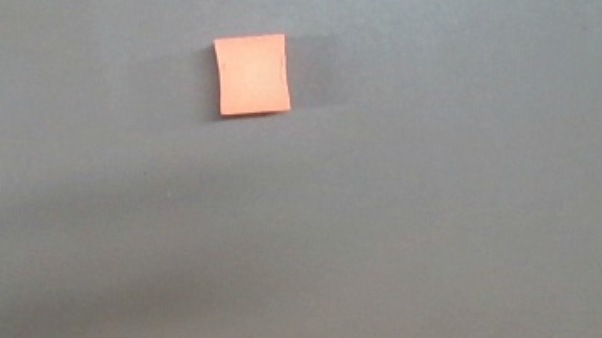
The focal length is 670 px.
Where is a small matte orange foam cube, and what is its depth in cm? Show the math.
Pixel: (250, 61)
Edges: (249, 37), (255, 113)
Span in the image = sqrt((255 - 249)^2 + (113 - 37)^2) = 76 px
Real span ≈ 6.7 cm
Distance from the camera = focal length * real span / span in the image = 670 * 6.7 / 76 = 59.1 cm
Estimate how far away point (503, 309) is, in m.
0.665
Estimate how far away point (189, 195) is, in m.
0.639
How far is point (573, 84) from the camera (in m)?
0.620
